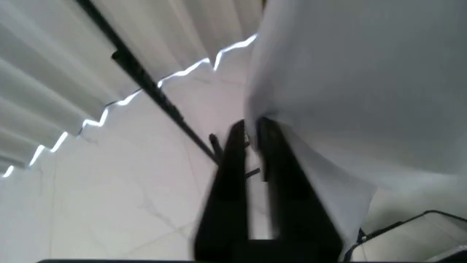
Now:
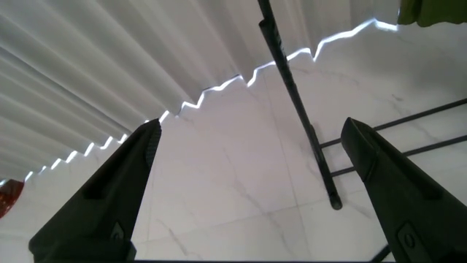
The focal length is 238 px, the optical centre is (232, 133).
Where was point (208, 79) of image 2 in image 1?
[109, 95]
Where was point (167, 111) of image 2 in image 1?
[65, 133]
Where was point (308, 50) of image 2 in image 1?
[208, 60]
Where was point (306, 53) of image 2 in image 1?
[206, 63]
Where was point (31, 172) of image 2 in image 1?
out of view
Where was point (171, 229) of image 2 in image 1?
out of view
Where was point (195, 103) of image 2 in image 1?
[98, 120]
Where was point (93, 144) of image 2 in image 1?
out of view
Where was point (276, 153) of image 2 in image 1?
[185, 166]
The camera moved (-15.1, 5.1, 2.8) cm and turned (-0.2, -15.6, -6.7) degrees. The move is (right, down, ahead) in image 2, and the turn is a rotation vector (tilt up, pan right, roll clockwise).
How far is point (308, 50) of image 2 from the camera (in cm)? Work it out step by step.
Same point in image 1: (208, 60)
Lens distortion: small
Corrected for the turn = (208, 60) rotated by (0.2, 15.6, 6.7) degrees = (282, 60)
Disparity in x = 282 - 308 = -26 px
Pixels from centre = 282 - 232 = 50 px
Depth = (focal length * move right - pixels from centre * move ahead) / disparity = (238 * (-15.1) - 50 * 2.8) / (-26) = (-3593.8 - 140) / (-26) = -3733.8 / (-26) = 143.6 cm
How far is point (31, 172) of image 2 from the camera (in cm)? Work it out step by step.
Same point in image 1: out of view, so can't triangulate
Depth by eye: about 212.4 cm
